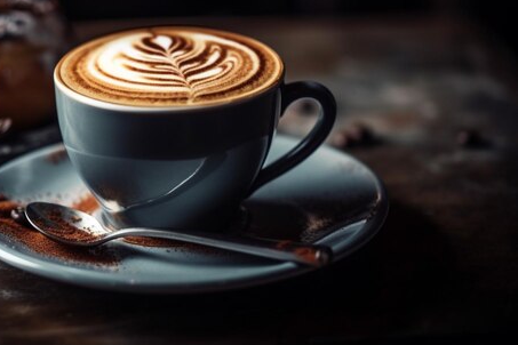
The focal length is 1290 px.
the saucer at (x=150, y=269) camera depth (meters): 0.451
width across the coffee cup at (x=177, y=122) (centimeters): 10.0
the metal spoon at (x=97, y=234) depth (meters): 0.486
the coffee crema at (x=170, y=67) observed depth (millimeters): 486
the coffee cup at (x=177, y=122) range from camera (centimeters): 45.1
